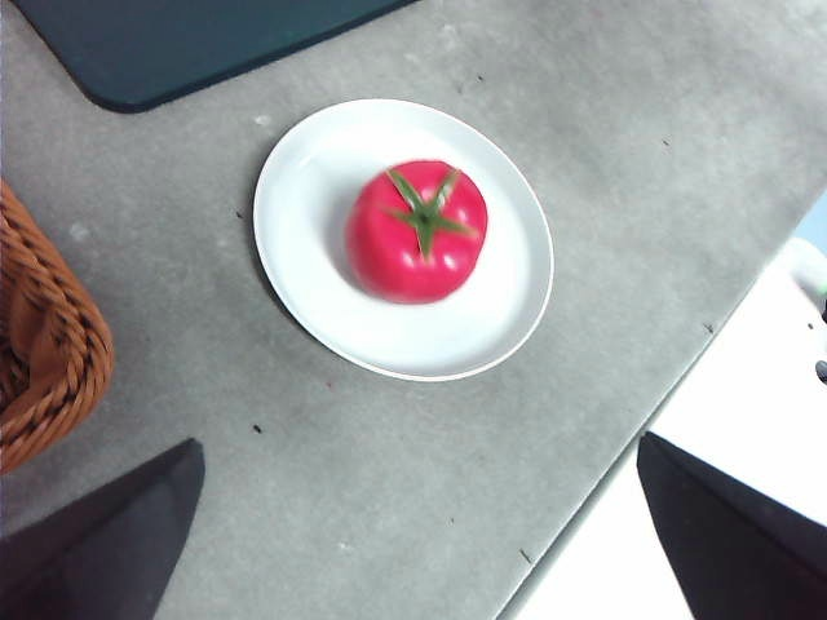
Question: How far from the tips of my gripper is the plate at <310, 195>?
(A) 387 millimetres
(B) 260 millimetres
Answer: B

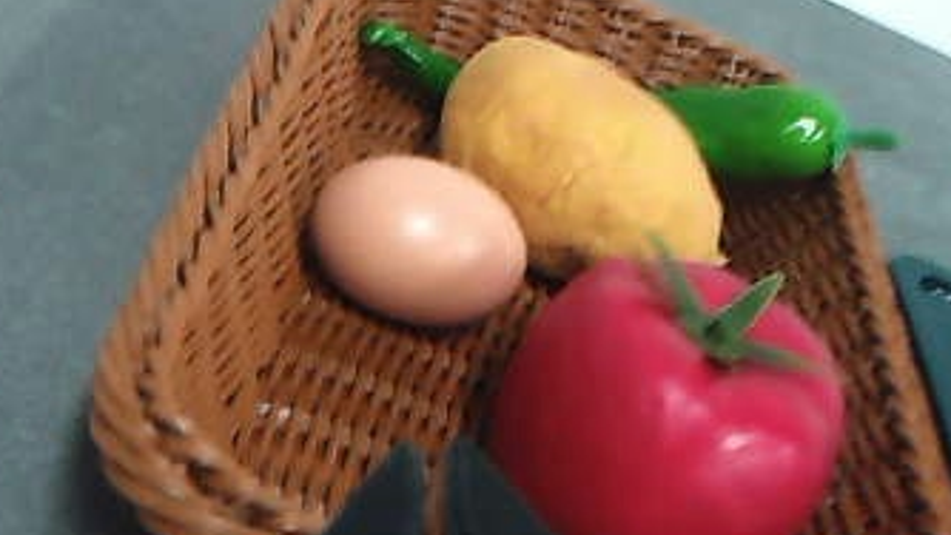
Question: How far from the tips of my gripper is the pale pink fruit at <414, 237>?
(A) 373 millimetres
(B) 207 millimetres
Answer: B

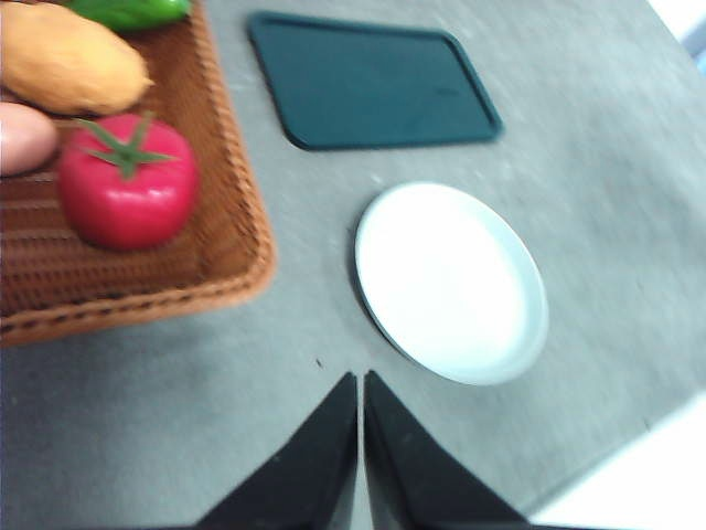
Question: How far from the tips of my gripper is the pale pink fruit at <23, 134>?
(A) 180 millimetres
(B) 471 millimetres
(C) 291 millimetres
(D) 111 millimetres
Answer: C

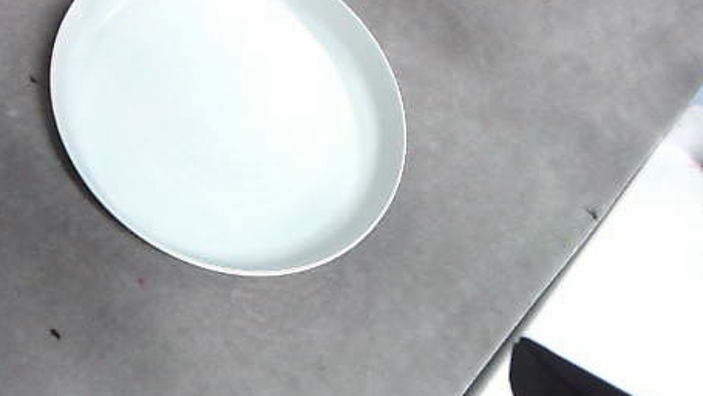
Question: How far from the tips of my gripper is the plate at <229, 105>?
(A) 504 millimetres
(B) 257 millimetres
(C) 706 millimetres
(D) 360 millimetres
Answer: B

